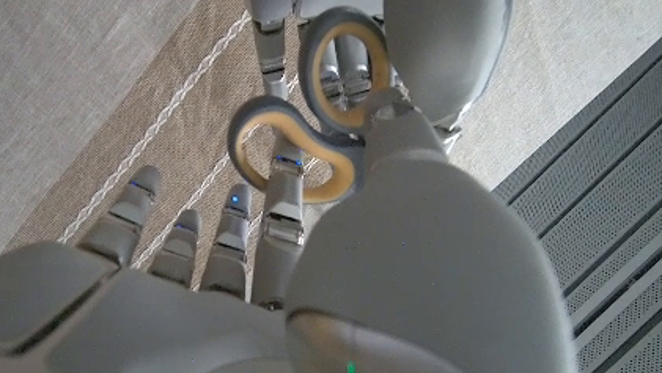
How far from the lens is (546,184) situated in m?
1.562

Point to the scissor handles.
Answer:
(337, 161)

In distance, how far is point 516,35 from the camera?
0.674 meters

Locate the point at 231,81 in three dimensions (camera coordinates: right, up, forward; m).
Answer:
(-0.148, 0.142, 0.506)

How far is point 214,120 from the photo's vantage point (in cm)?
51.4

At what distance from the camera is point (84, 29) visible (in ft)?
1.360

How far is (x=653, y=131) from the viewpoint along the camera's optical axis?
1484mm

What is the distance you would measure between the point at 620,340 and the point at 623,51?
76.5 centimetres

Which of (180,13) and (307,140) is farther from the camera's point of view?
(180,13)

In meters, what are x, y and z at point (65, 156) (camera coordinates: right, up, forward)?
(-0.370, 0.039, 0.438)

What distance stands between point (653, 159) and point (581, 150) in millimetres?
214

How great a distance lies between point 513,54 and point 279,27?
0.607 meters

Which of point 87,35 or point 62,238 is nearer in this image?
point 87,35

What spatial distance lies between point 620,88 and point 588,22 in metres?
1.209

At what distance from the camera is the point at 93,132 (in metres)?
0.447

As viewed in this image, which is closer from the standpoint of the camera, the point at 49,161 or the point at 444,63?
the point at 444,63

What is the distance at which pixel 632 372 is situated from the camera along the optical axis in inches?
41.24

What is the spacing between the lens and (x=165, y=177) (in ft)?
1.659
